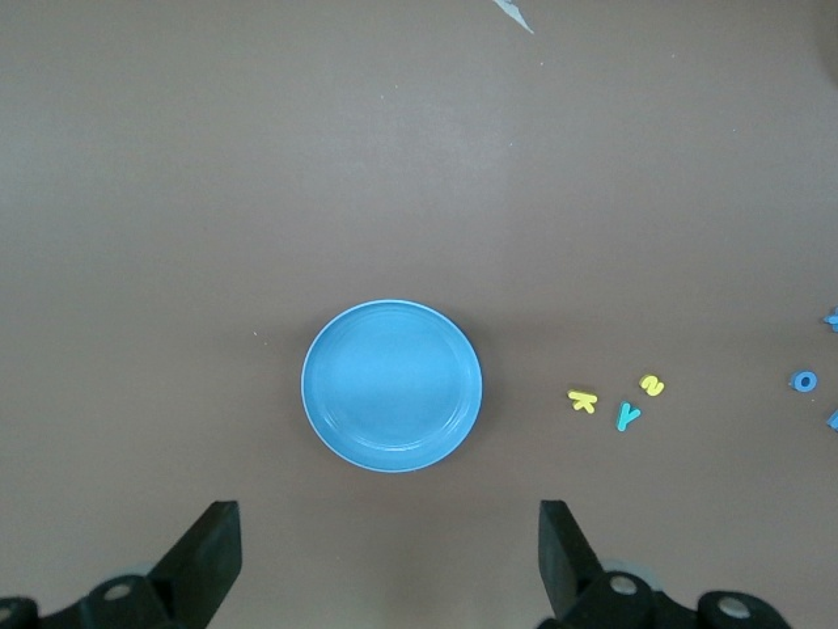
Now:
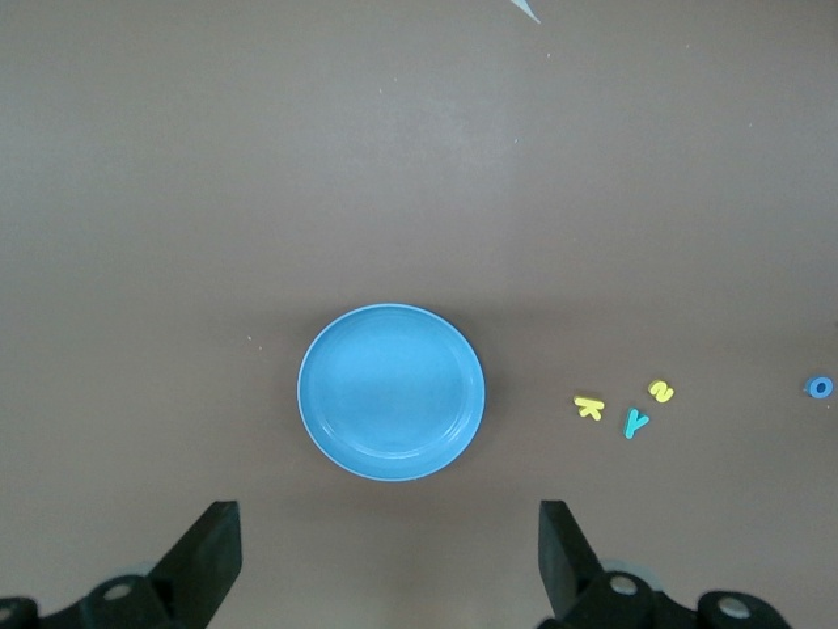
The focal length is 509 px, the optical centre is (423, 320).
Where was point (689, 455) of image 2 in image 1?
[680, 447]
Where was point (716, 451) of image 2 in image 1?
[706, 444]
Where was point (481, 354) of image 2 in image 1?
[478, 349]
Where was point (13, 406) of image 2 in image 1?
[25, 400]
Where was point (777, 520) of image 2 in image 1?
[765, 512]
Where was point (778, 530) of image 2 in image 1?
[767, 521]
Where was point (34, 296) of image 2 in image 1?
[48, 293]
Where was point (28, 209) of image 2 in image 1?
[44, 208]
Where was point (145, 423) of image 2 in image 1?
[153, 417]
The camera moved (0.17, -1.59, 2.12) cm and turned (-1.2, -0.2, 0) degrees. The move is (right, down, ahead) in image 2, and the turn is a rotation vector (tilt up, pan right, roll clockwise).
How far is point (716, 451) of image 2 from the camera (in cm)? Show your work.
In image 1: (706, 444)
Lens distortion: small
Without the rotation = (706, 444) rotated by (1.2, 0.2, 0) degrees = (707, 433)
Shift in y = 433 - 451 = -18 px
Pixels from centre = 433 - 320 = 113 px
Depth = (focal length · move down - pixels from centre · move ahead) / shift = (509 · (-1.59) - 113 · 2.12) / (-18) = (-809.31 - 239.56) / (-18) = -1048.87 / (-18) = 58.3 cm
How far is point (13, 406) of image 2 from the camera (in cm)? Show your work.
In image 1: (25, 400)
Lens distortion: small
Without the rotation = (25, 400) rotated by (1.2, 0.2, 0) degrees = (29, 389)
Shift in y = 389 - 406 = -17 px
Pixels from centre = 389 - 320 = 69 px
Depth = (focal length · move down - pixels from centre · move ahead) / shift = (509 · (-1.59) - 69 · 2.12) / (-17) = (-809.31 - 146.28) / (-17) = -955.59 / (-17) = 56.2 cm
